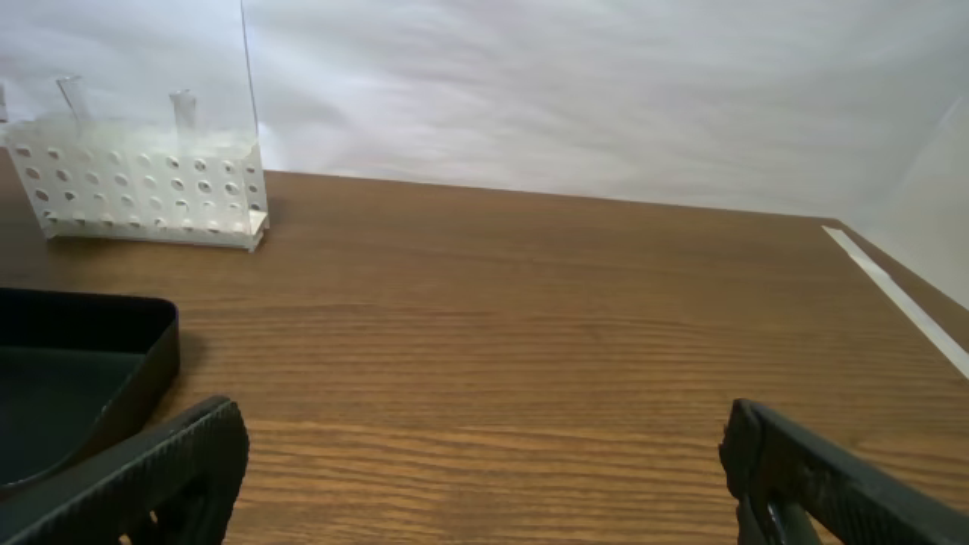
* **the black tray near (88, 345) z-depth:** 32.1 cm.
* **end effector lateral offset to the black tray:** Left: 27.1 cm.
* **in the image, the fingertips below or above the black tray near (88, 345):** Below.
